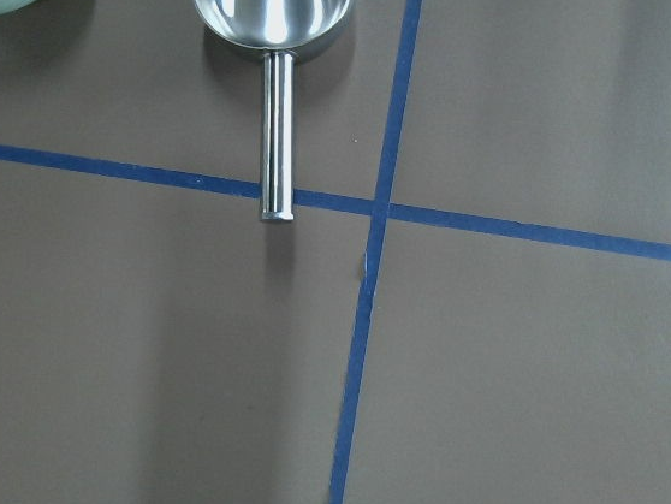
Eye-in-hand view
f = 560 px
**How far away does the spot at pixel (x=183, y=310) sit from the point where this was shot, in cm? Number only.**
35.8

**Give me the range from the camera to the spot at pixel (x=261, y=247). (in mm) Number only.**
356

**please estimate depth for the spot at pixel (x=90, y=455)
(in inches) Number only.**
14.2

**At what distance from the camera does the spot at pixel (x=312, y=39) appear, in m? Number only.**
0.306

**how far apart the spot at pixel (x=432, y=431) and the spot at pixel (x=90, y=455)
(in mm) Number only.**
220

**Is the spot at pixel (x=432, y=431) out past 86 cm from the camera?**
no

